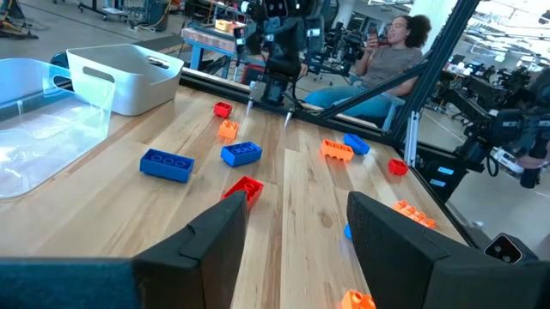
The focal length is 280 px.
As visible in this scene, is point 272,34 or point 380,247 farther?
point 272,34

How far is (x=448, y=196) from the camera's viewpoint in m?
0.83

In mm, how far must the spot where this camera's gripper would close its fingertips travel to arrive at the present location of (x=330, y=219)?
307

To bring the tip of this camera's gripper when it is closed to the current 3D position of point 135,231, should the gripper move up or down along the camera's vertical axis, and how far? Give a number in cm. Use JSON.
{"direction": "down", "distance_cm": 5.8}

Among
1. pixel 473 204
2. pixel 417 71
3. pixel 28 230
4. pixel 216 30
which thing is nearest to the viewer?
pixel 28 230

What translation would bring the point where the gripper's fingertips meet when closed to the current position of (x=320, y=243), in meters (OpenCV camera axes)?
(0.045, 0.090, 0.242)

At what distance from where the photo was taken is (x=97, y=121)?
38.7cm

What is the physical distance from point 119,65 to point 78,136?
29.2 cm

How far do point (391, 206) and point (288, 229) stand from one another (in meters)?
0.22

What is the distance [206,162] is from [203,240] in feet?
1.25

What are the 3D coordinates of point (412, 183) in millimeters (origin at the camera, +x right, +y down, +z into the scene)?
(289, 56, 593)

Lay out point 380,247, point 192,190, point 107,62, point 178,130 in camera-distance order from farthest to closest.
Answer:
point 107,62 → point 178,130 → point 192,190 → point 380,247

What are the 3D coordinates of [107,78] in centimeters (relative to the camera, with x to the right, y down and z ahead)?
(-28.1, -13.1, 45.8)

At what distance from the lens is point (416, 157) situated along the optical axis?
2.552ft

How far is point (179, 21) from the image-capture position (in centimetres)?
522.1

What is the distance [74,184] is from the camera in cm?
31.7

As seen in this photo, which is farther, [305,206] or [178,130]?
[178,130]

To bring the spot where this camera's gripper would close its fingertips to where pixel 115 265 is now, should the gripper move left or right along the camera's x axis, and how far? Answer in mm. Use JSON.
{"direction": "left", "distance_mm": 31}

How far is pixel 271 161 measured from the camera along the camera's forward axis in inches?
19.77

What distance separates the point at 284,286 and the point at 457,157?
73.8cm

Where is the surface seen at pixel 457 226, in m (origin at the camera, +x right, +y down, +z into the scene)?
(0.320, 0.122, 0.489)

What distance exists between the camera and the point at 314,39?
0.56 metres

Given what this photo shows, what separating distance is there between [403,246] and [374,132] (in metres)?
0.76

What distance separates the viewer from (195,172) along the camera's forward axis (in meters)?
0.41

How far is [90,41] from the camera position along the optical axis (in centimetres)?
350.6

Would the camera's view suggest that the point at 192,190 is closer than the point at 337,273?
No

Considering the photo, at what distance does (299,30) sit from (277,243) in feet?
1.38
